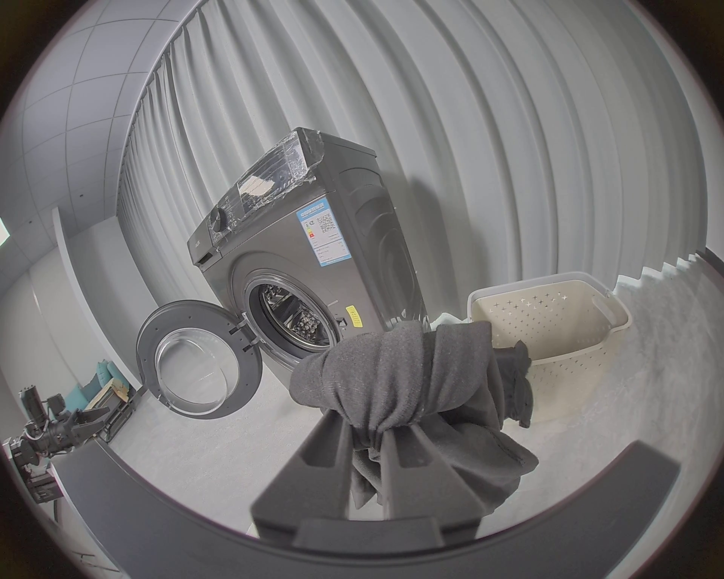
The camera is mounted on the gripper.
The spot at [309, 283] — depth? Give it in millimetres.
Somewhere near 415 mm.
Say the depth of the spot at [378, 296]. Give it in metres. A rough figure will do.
0.38 m or so.
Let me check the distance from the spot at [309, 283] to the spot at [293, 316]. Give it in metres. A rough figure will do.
The distance is about 0.51 m.
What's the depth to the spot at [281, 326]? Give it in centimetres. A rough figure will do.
68 cm from the camera.
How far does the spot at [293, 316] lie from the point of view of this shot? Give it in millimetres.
Close to 858 mm.
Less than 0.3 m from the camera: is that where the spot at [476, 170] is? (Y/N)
N
